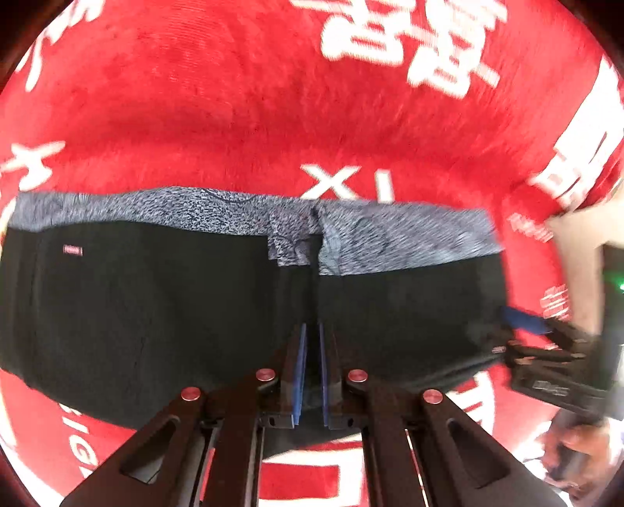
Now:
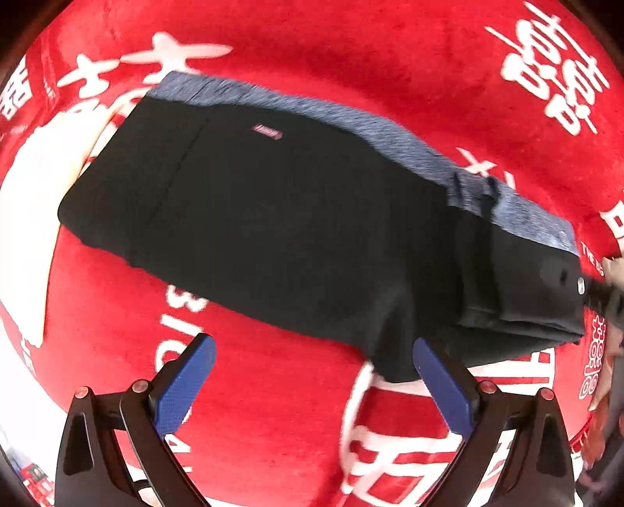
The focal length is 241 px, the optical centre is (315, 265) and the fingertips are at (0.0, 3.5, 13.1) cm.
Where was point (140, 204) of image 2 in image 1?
[21, 334]
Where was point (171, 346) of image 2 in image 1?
[77, 440]
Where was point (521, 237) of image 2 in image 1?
[380, 272]
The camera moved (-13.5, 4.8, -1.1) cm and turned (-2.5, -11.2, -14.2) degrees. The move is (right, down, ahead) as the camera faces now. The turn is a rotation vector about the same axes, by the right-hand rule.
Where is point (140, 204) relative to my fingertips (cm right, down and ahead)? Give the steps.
Match in image 1: (21, 334)
Lens distortion: too large to triangulate
Estimated depth ≈ 16.4 cm
Right of the camera ≈ -15.1 cm
Down from the camera ≈ -5.3 cm
From the fingertips = (right, down, depth) - fingertips = (-15.1, -5.3, 16.4) - (0.0, 3.5, 13.1) = (-15.1, -8.8, 3.3) cm
Is that point where the fingertips would close? no
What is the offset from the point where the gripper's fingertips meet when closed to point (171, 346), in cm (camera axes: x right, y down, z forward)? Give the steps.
Match in image 1: (77, 440)
Lens distortion: too large to triangulate
Estimated depth ≈ 15.1 cm
Right of the camera ≈ -10.8 cm
Down from the camera ≈ 6.1 cm
From the fingertips = (right, down, depth) - fingertips = (-10.8, 6.1, 15.1) - (0.0, 3.5, 13.1) = (-10.8, 2.6, 2.0) cm
Is that point where the fingertips would close? no
